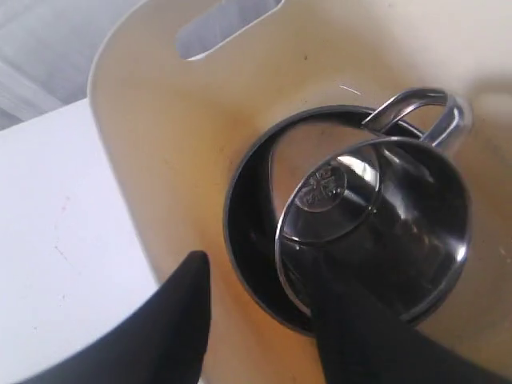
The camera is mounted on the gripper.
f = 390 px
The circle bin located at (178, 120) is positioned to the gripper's left.
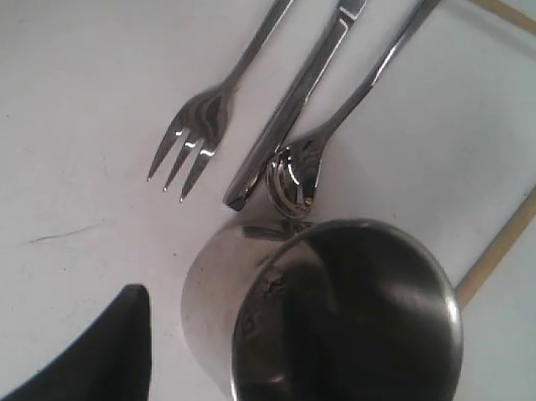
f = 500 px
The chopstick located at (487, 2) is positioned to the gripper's right.
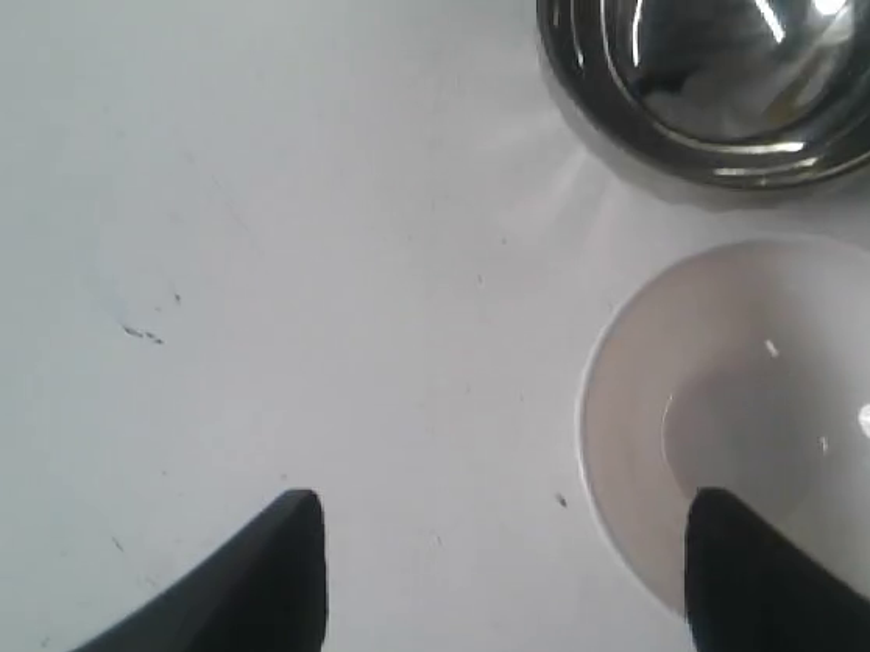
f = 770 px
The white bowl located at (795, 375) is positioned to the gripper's right.
